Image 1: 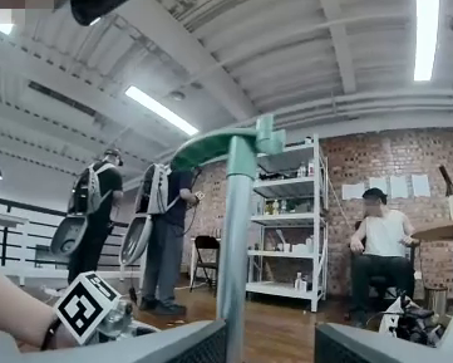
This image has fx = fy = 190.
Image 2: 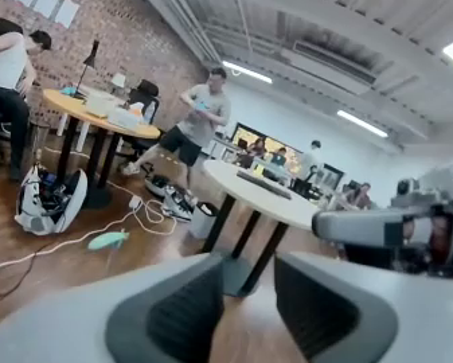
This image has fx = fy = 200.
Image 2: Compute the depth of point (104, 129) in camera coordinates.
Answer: 4.2 feet or so.
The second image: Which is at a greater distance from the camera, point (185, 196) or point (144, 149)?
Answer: Point (144, 149).
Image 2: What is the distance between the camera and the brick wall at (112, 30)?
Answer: It's 6.8 feet away.
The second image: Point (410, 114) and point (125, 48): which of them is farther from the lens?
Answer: It would be point (410, 114).
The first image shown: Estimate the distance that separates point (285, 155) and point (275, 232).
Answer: I get 3.4 feet.
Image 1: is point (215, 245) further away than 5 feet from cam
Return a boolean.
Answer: True
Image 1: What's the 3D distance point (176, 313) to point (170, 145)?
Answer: Close to 10.9 feet.
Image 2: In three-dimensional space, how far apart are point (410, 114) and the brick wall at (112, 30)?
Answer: Best guess: 17.3 feet.
